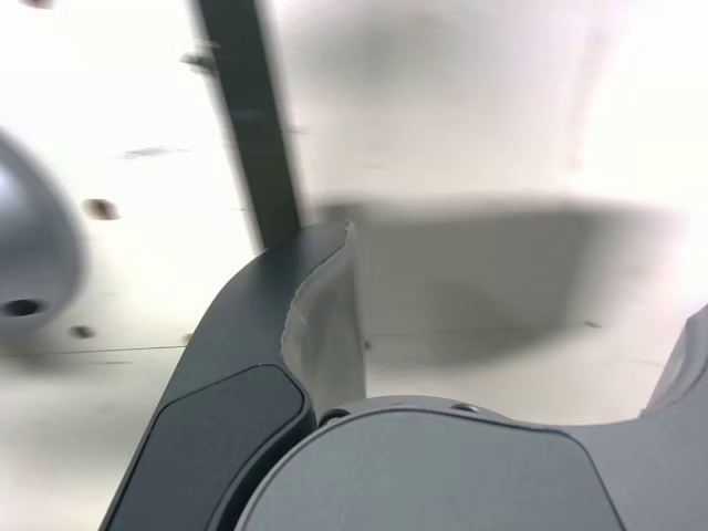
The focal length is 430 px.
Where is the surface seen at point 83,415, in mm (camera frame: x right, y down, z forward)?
(-148, 83, 237)

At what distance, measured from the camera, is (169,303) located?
185mm

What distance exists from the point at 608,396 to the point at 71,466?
318 mm

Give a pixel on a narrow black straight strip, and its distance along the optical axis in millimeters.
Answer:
[252,122], 137 millimeters

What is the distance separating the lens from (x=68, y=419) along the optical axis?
0.241 metres

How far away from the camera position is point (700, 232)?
0.515 feet

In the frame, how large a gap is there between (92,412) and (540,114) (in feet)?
0.846

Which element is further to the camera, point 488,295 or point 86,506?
point 86,506

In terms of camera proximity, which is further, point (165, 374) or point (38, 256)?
point (165, 374)

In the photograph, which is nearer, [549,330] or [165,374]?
[549,330]

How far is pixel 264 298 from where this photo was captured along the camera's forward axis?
0.091 metres

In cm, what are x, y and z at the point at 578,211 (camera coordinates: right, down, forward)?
(8.1, -1.9, 15.3)

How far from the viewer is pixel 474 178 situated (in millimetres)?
146

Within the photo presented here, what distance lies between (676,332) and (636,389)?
40 mm

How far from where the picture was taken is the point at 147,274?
0.175 metres

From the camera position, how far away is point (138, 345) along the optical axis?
20.2 centimetres

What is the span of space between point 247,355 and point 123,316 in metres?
0.139

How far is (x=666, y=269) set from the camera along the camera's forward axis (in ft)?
0.549
